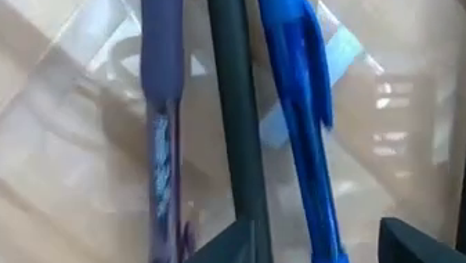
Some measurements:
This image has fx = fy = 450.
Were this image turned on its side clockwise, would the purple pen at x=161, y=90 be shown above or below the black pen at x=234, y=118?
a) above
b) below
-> a) above
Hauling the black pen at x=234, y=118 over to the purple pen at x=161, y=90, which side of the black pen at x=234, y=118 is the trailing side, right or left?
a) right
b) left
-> a) right
